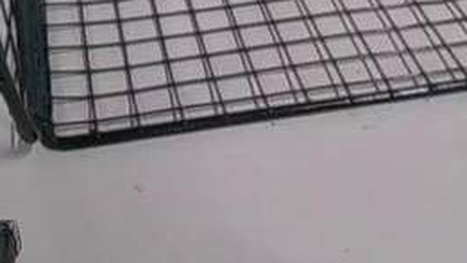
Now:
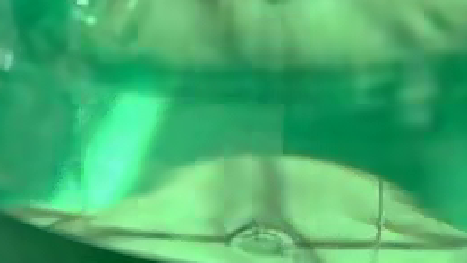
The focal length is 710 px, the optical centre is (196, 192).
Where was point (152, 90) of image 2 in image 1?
out of view
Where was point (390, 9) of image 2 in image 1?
out of view
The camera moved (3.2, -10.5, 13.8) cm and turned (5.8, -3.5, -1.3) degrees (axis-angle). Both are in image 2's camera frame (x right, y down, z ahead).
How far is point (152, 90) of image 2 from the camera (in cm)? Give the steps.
Match in image 1: out of view, so can't triangulate
Depth by eye ~ 4.4 cm
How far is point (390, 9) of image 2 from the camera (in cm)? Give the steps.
Match in image 1: out of view, so can't triangulate
Depth by eye ~ 4.2 cm
